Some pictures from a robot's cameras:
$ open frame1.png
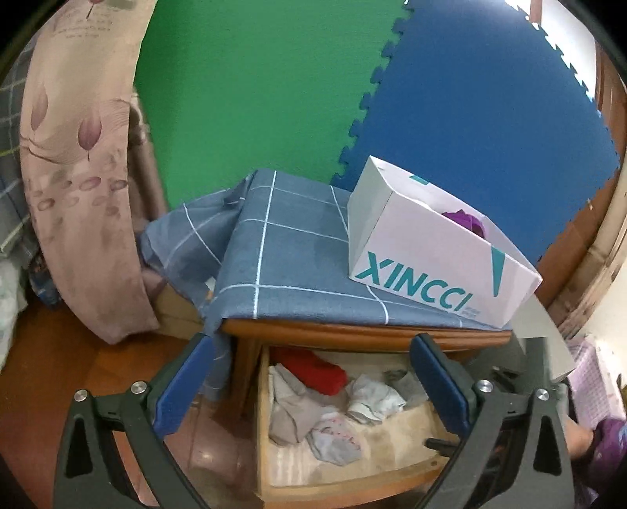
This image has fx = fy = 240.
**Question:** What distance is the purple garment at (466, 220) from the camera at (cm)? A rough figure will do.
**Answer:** Somewhere near 34 cm.

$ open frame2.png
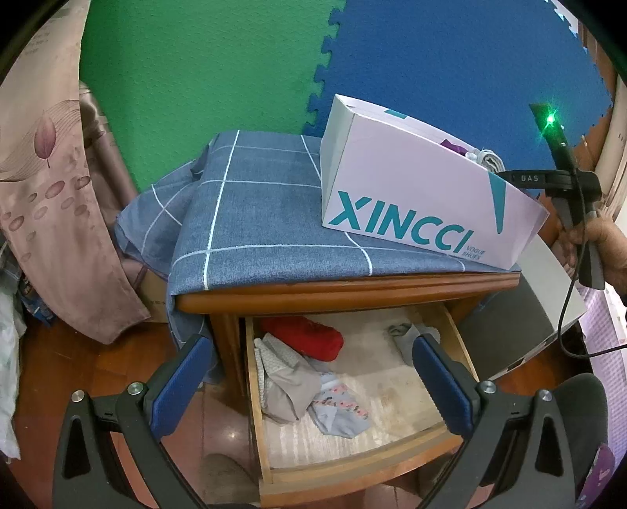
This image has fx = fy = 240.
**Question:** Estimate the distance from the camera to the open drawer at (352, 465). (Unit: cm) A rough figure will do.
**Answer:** The camera is 21 cm from the open drawer at (352, 465).

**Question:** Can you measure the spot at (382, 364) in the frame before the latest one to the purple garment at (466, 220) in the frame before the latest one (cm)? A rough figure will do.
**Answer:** 32 cm

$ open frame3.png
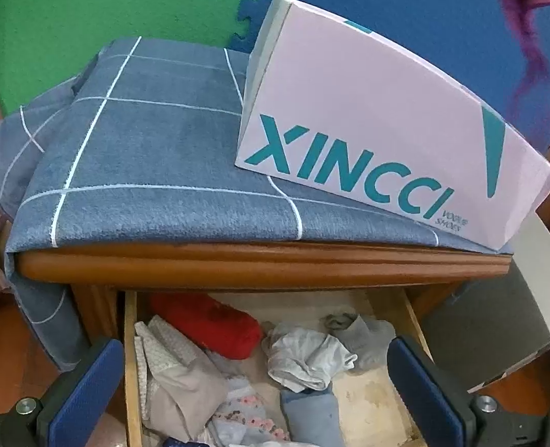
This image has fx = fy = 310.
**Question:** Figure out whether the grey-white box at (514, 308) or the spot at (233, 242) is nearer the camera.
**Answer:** The nearer one is the spot at (233, 242).

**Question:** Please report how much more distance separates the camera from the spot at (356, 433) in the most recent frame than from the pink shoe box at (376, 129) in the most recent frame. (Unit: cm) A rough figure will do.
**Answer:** I'd say 13 cm.

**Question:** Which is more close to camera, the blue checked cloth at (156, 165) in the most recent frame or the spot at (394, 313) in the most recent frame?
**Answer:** The blue checked cloth at (156, 165) in the most recent frame is closest.

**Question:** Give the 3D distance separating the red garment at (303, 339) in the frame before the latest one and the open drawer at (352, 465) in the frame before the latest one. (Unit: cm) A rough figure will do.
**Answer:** Around 19 cm, point to point.

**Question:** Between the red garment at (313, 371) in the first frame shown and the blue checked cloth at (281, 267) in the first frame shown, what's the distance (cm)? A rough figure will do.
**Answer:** ~20 cm

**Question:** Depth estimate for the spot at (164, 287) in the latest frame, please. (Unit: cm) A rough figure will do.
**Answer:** Approximately 16 cm.

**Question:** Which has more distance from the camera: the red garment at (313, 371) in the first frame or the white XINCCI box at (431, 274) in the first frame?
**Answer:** The red garment is further away.

